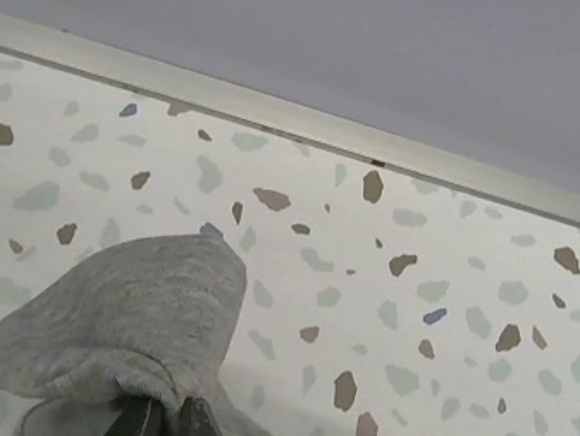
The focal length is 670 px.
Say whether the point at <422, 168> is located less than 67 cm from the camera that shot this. Yes.
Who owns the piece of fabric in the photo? Can't tell from the photo
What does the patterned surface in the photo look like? It is a white, terrazzo-style surface with scattered brown, pale green and blue flecks.
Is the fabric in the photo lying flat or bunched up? Bunched up
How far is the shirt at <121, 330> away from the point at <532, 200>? 33.0 cm.
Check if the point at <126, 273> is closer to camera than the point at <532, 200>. Yes.
